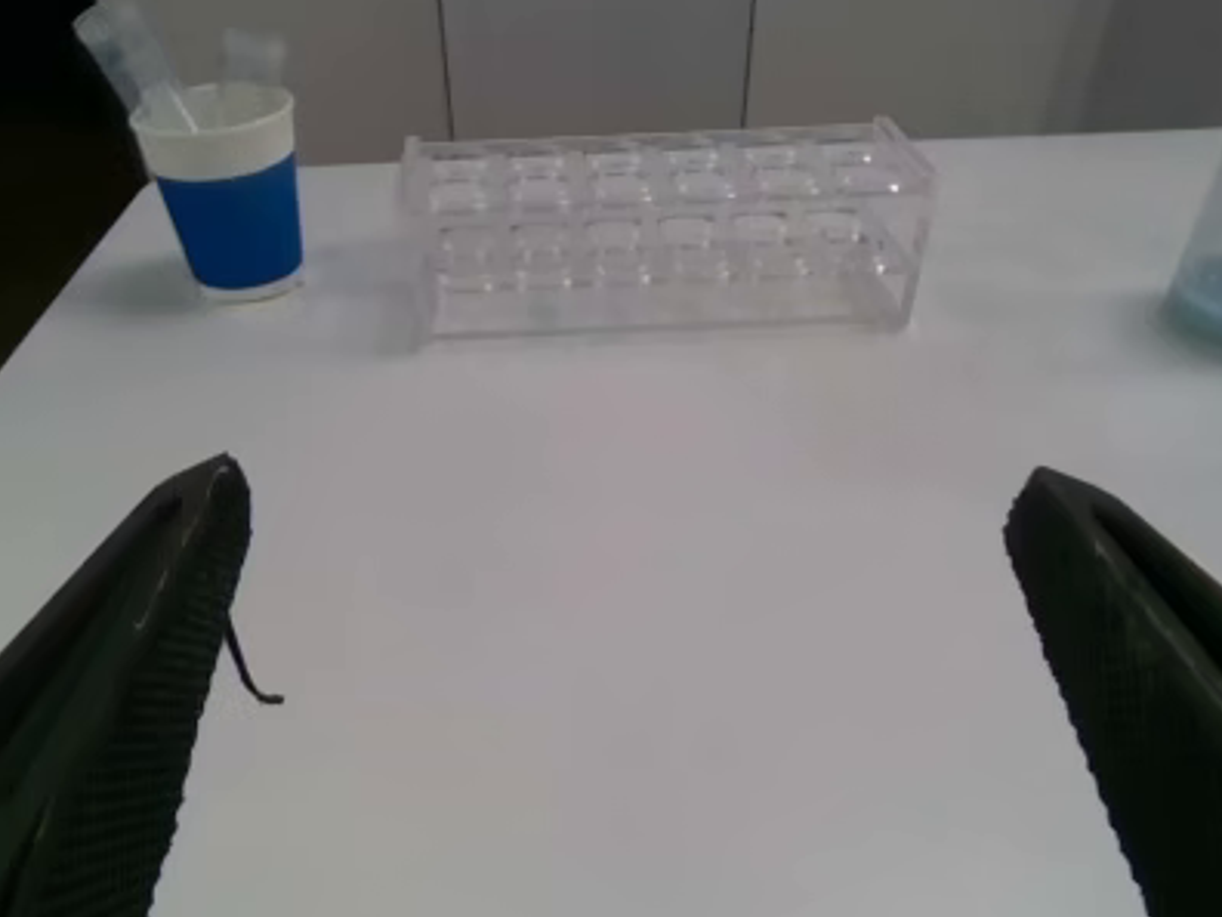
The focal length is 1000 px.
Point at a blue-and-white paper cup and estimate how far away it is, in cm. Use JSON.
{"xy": [226, 165], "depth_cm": 46.9}
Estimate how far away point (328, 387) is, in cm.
45.5
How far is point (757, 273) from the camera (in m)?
0.465
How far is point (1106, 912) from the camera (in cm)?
25.4
